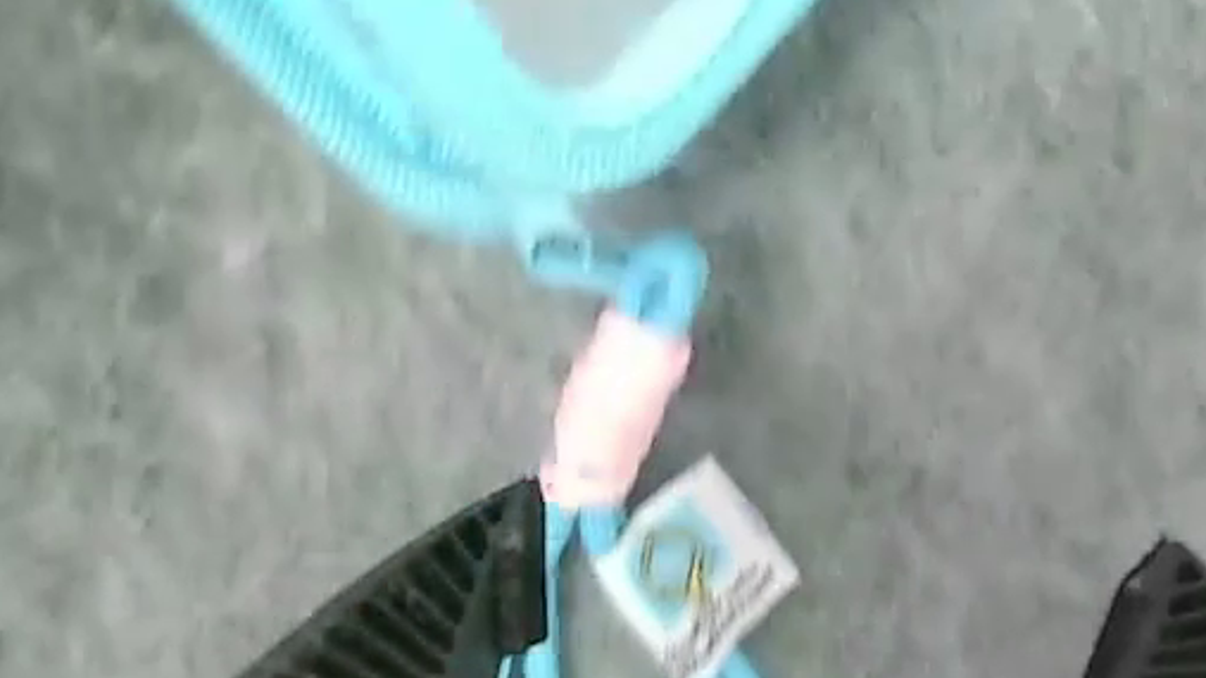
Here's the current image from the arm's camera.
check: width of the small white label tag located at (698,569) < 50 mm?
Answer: yes
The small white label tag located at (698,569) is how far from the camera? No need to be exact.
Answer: 191 mm
